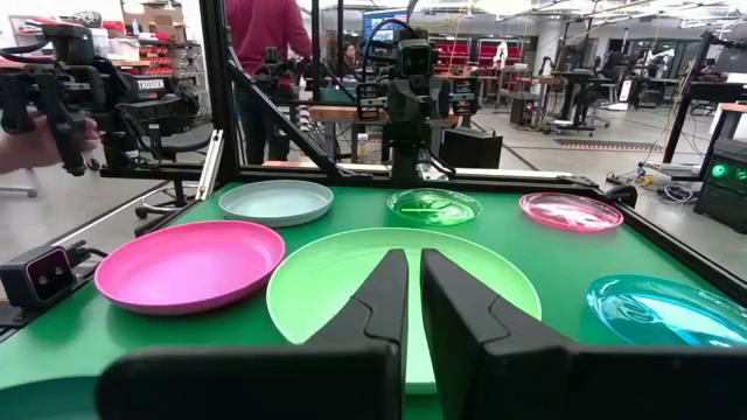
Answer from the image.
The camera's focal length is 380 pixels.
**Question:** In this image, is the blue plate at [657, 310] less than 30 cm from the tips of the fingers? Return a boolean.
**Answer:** false

